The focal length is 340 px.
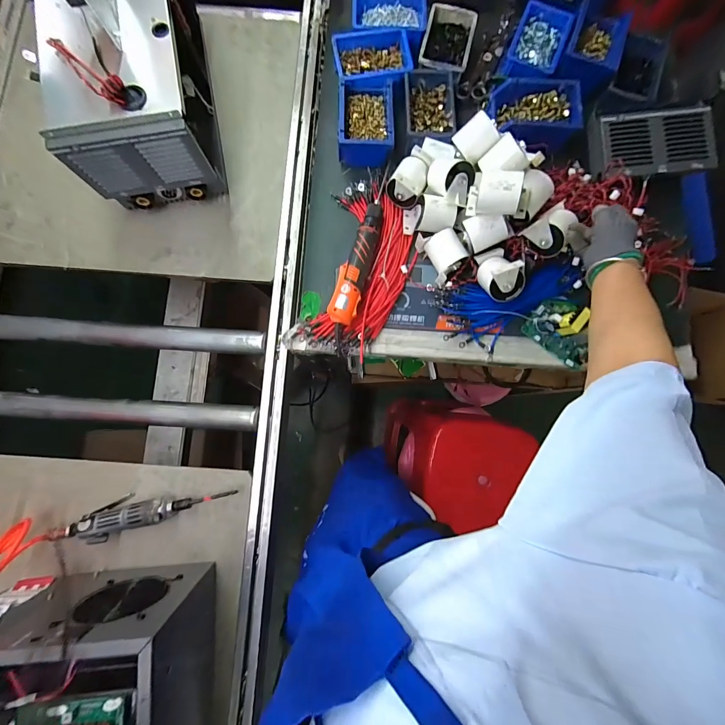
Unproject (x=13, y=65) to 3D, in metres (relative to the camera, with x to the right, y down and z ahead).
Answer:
(-0.735, -0.627, 0.712)

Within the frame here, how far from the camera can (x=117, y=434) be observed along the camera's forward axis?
1.252m

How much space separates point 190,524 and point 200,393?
35.6 cm

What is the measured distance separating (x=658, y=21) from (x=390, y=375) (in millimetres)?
2059

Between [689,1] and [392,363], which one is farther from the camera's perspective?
[689,1]

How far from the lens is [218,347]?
64.3 centimetres

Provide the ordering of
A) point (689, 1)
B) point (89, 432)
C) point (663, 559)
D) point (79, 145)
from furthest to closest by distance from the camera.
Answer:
point (689, 1) > point (89, 432) > point (79, 145) > point (663, 559)

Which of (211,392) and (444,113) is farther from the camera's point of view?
(211,392)

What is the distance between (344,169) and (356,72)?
20.0 cm

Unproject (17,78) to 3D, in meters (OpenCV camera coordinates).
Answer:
(-0.721, -0.594, 0.705)

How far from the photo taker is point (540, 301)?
63.6 cm

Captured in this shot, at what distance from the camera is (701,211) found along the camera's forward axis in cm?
132.8

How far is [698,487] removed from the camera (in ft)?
0.646

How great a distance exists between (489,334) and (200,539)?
644 mm

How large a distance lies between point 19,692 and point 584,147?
4.023 feet

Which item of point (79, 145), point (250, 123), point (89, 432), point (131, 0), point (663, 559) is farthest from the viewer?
point (89, 432)

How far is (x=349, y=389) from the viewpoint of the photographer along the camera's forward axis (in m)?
1.318

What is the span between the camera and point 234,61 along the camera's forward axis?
0.715m

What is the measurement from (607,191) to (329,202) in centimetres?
49.7

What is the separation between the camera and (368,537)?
50.1 centimetres

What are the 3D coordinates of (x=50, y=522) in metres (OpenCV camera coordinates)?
(-0.544, 0.279, 0.589)

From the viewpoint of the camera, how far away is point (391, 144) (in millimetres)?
618

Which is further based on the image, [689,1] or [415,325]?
[689,1]
